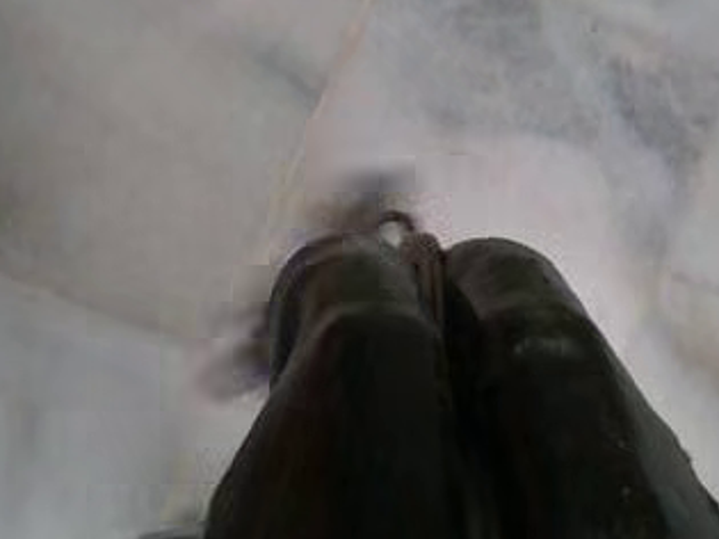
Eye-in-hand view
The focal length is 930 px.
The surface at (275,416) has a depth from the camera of 67 mm.
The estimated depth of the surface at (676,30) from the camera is 681 mm.
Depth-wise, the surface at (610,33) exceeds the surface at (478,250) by 589 mm.
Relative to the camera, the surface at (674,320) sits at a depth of 676 mm.
